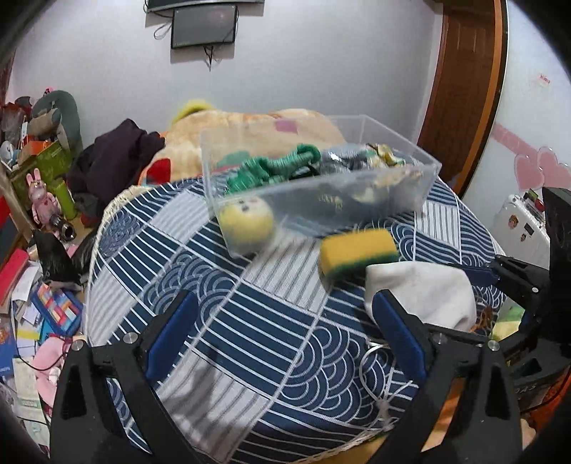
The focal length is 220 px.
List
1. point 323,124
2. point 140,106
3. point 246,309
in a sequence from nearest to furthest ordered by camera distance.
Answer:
point 246,309 < point 323,124 < point 140,106

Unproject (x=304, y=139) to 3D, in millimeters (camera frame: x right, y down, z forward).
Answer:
(28, -136, 308)

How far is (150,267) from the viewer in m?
0.187

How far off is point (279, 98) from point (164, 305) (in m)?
1.567

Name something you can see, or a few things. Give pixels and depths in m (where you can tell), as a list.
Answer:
- yellow-green sponge [357,252]: 0.164 m
- wooden door [464,89]
- yellow ball [246,225]: 0.175 m
- clear plastic bin [425,186]
- blue patterned cloth [250,339]: 0.149 m
- white cloth pouch [425,289]: 0.128 m

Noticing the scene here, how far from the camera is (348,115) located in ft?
5.277

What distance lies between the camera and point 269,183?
21.1 centimetres

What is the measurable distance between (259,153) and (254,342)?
249 millimetres

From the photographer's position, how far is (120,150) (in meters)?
0.457

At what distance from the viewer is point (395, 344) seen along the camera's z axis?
7.8 centimetres

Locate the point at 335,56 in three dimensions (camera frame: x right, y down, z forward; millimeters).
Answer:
(370, -1301, 1220)

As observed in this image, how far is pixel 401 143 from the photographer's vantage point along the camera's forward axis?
25.0cm

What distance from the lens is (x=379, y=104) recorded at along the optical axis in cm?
160.9

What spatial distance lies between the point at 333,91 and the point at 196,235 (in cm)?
169.5

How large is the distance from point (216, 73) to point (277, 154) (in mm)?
1275

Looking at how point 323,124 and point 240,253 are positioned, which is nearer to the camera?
point 240,253

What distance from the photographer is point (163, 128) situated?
3.979 ft

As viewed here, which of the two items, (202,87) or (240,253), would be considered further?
(202,87)
